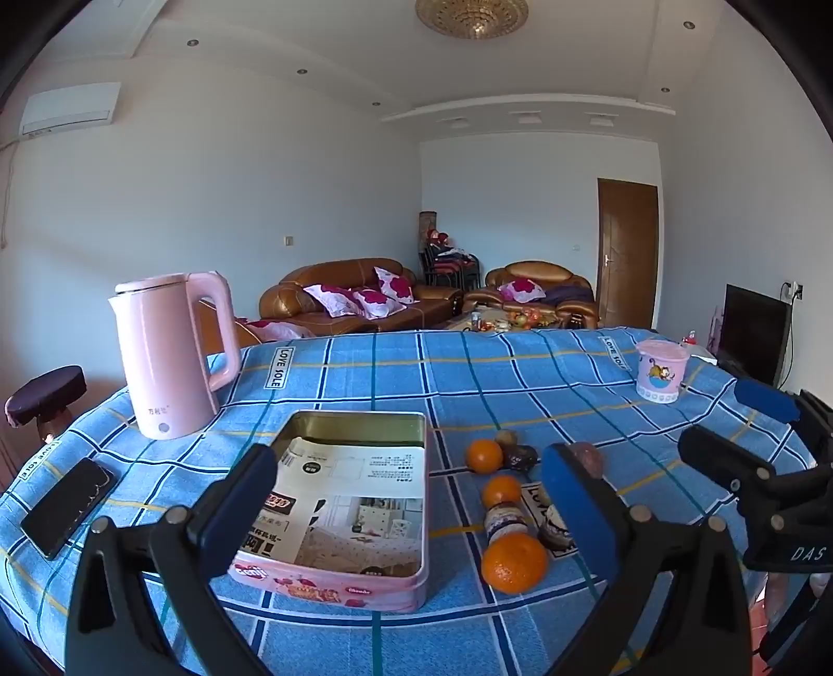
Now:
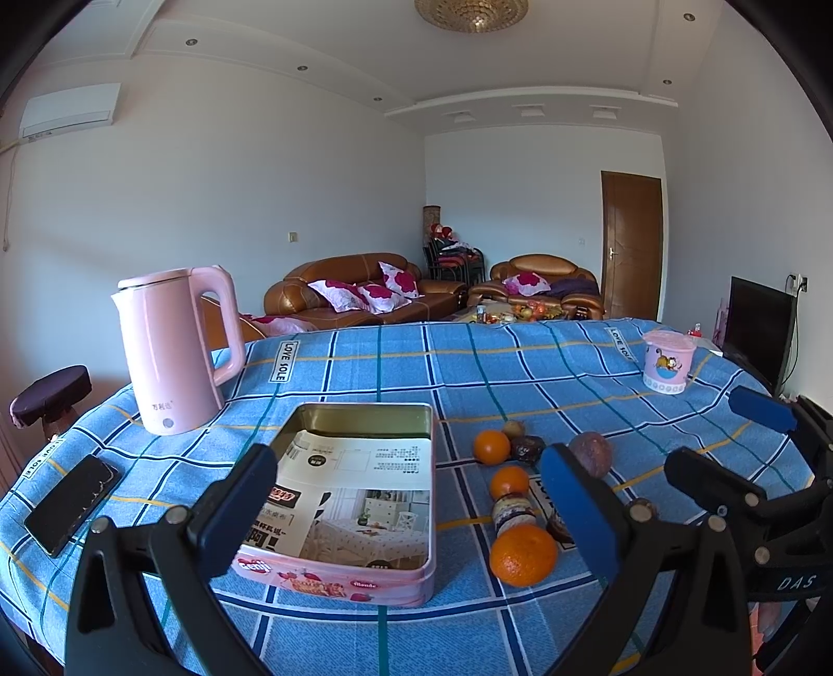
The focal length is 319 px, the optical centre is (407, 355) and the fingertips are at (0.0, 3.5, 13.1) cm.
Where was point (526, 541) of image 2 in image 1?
[517, 549]
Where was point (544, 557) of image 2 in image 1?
[535, 564]
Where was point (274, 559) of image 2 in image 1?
[270, 565]
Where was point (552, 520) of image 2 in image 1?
[543, 529]
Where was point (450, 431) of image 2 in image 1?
[443, 440]
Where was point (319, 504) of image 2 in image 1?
[314, 511]
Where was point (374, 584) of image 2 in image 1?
[368, 590]
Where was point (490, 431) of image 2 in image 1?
[483, 440]
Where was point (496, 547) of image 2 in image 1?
[488, 555]
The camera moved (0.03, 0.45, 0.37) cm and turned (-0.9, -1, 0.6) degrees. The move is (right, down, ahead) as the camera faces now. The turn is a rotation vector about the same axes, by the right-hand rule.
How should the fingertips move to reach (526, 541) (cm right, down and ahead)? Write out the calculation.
In image 1: (517, 549)
Lens distortion: too large to triangulate
Estimated depth ≈ 16.8 cm
Right of the camera ≈ 7.6 cm
Down from the camera ≈ 11.9 cm
From the fingertips = (right, down, depth) − fingertips = (7.6, 11.9, 16.8) − (0.0, 3.5, 13.1) = (7.6, 8.4, 3.7) cm
Between the fingers? no
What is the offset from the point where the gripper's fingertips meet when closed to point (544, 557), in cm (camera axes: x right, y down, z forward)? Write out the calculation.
In image 1: (535, 564)
Lens distortion: too large to triangulate
Estimated depth ≈ 15.8 cm
Right of the camera ≈ 8.7 cm
Down from the camera ≈ 12.8 cm
From the fingertips = (right, down, depth) − fingertips = (8.7, 12.8, 15.8) − (0.0, 3.5, 13.1) = (8.7, 9.3, 2.7) cm
Between the fingers? no
